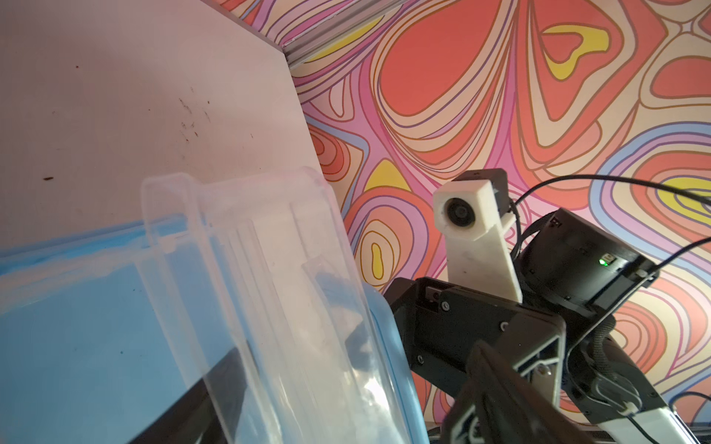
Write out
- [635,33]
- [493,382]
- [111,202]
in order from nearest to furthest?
[493,382]
[111,202]
[635,33]

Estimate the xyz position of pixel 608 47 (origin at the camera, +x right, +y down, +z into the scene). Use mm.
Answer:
(447, -286, 442)

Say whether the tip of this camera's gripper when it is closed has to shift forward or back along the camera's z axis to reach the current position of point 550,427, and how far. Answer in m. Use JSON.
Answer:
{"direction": "back", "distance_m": 0.035}

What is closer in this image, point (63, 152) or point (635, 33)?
point (63, 152)

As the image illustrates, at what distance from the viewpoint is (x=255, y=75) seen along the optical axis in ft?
1.404

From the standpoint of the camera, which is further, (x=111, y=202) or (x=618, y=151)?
(x=618, y=151)

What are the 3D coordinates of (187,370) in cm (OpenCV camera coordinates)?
(-15.2, 12.7, 22.1)

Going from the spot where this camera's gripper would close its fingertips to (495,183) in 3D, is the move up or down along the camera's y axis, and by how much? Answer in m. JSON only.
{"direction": "up", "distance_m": 0.071}

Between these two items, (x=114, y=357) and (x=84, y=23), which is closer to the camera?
(x=114, y=357)

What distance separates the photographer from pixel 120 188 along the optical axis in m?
0.211

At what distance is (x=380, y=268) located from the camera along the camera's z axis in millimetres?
664

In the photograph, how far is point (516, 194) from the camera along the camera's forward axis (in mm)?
531

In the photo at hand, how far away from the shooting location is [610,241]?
174 mm

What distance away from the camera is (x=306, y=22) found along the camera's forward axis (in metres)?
0.535

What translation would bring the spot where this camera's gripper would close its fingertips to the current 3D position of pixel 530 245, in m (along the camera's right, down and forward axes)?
(0.145, -0.030, 0.114)

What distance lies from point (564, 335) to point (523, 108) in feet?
1.653

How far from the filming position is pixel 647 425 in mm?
212

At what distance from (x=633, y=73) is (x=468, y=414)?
2.096 feet

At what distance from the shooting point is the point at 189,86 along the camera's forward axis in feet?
0.987

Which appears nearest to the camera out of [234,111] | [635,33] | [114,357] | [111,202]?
[114,357]

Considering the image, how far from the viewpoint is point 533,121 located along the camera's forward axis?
496mm

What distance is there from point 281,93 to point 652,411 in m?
0.622

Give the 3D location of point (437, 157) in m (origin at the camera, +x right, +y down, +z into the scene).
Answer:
(0.180, -0.130, 0.563)

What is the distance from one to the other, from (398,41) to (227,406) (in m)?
0.636

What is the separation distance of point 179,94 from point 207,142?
5.5cm

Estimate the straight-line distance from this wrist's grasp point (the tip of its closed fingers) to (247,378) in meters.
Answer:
0.042

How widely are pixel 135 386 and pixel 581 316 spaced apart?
1.153 feet
